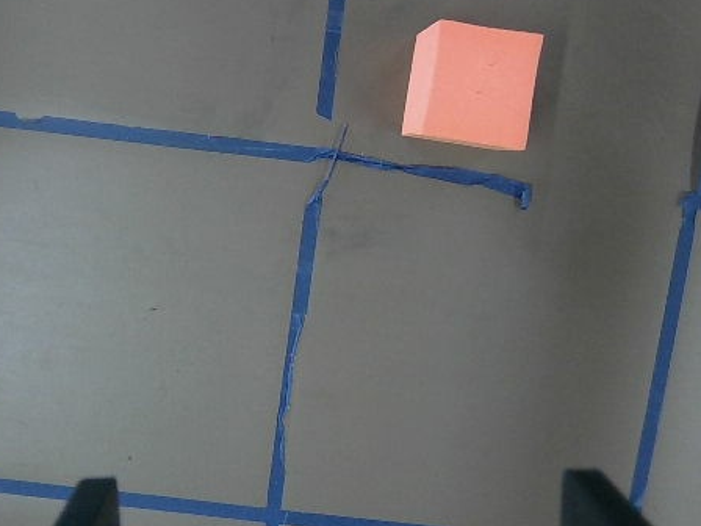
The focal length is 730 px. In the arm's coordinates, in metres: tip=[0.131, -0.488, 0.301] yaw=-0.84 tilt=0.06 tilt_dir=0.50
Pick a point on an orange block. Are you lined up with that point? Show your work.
Orange block: at (471, 85)
Where the gripper would land: (298, 298)
Offset right in the picture ≈ 0.094 m
Offset up in the picture ≈ 0.123 m
Picture right, in the arm's axes = (cos(yaw), sin(yaw)) = (cos(-0.84), sin(-0.84)) = (0.667, -0.745)
Picture up, in the arm's axes = (-sin(yaw), cos(yaw)) = (0.745, 0.667)
Move = offset right × picture right + offset up × picture up = 0.094 × (0.667, -0.745) + 0.123 × (0.745, 0.667) = (0.154, 0.012) m
Goal = tip + move = (0.131, -0.488) + (0.154, 0.012) = (0.285, -0.476) m
Length of the move = √(0.154² + 0.012²) = 0.154 m
Lined up (within 0.02 m)? 0.154 ≥ 0.02, so no
